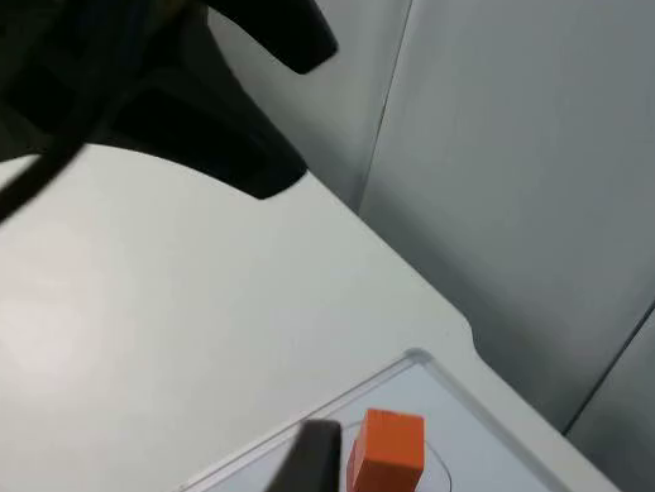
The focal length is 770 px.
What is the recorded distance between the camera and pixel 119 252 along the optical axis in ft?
2.861

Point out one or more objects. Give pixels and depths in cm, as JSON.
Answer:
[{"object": "orange cube", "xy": [390, 448], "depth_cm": 60.9}]

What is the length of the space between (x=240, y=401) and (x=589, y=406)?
374 mm

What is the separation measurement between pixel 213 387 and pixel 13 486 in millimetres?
193

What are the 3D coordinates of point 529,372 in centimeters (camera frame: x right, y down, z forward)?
(23.3, 14.6, 88.2)

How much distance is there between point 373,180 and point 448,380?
30.7cm

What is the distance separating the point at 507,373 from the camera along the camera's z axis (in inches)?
36.02

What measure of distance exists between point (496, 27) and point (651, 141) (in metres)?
0.192

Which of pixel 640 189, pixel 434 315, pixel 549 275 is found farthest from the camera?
pixel 434 315

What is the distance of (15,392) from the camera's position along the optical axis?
715mm

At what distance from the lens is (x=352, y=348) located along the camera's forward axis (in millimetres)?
823

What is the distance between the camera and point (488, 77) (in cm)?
78.3

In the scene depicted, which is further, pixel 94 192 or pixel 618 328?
pixel 94 192

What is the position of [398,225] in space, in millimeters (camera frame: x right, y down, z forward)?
(92, -26, 995)

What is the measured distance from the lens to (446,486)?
2.317ft

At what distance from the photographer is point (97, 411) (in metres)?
0.714

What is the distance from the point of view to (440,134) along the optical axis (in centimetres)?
86.9

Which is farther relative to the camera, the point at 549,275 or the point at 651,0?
the point at 549,275
